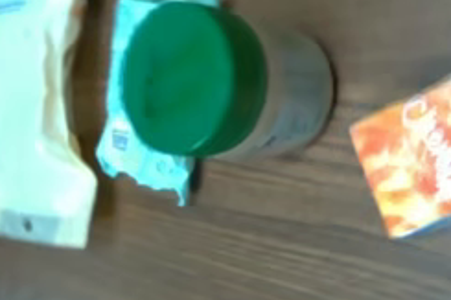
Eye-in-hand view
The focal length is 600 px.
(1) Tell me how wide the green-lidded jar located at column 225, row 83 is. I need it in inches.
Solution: The green-lidded jar located at column 225, row 83: about 2.3 in.
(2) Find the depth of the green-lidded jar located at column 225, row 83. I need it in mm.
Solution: The camera is 236 mm from the green-lidded jar located at column 225, row 83.
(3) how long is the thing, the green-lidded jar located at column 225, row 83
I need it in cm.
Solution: I'd guess 9.9 cm.
